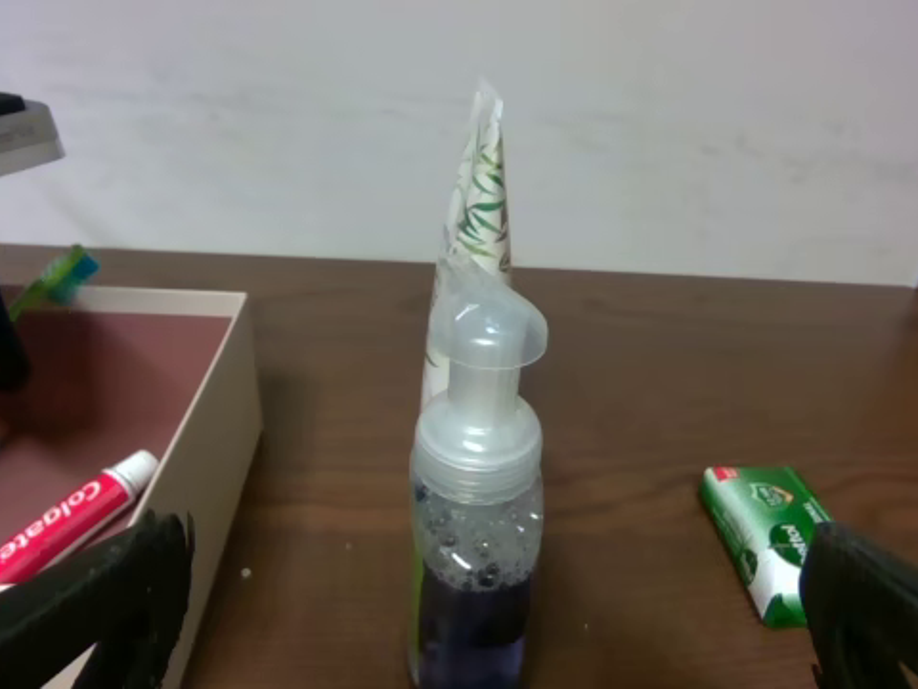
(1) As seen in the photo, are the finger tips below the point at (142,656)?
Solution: no
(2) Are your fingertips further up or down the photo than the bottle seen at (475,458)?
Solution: down
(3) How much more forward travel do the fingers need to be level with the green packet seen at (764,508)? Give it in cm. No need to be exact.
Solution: 18 cm
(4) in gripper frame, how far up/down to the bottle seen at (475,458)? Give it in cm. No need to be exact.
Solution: down: 4 cm
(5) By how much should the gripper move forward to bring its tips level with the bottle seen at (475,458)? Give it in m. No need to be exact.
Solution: 0.08 m
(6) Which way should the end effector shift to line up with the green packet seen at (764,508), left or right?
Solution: right
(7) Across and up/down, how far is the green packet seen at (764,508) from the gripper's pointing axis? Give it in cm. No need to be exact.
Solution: right: 14 cm / down: 14 cm
